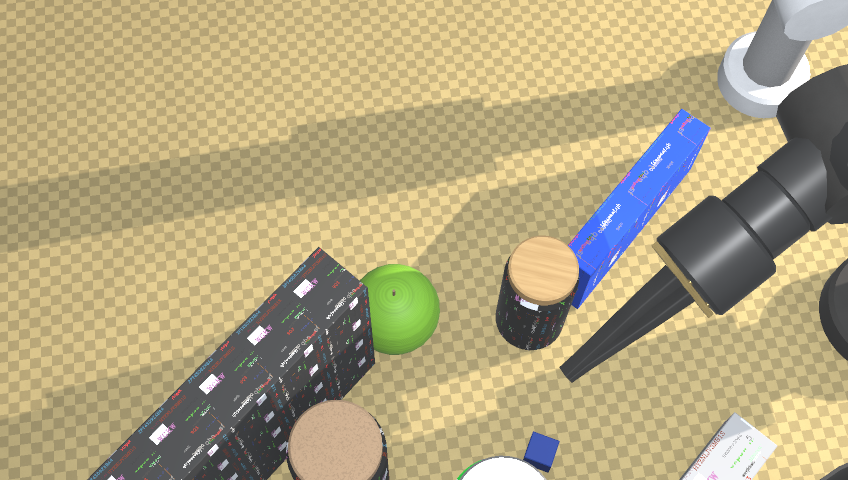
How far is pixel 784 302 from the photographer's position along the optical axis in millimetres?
1102

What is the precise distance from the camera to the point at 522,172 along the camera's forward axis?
115.6cm

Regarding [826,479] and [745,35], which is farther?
[745,35]

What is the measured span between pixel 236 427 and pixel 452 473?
10.14 inches

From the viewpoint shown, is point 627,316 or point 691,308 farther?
point 691,308

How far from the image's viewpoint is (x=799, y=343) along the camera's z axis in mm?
1086

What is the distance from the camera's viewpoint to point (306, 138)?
1169 millimetres

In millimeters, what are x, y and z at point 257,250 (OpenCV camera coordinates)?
(-164, 10, 1118)

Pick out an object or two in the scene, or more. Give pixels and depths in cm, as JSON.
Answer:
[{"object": "cube", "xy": [541, 451], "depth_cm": 101.6}]

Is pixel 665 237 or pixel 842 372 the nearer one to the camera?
pixel 665 237

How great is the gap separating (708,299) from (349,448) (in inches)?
12.20

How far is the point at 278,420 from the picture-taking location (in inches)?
36.65

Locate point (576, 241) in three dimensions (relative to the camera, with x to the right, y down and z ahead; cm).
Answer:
(13.8, 0.1, 102.8)

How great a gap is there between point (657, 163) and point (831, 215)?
190mm

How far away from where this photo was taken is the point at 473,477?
885 millimetres

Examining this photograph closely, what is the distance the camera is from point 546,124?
1.178 m

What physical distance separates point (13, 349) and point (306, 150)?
0.344 meters

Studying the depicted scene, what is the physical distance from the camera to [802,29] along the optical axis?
1.040m
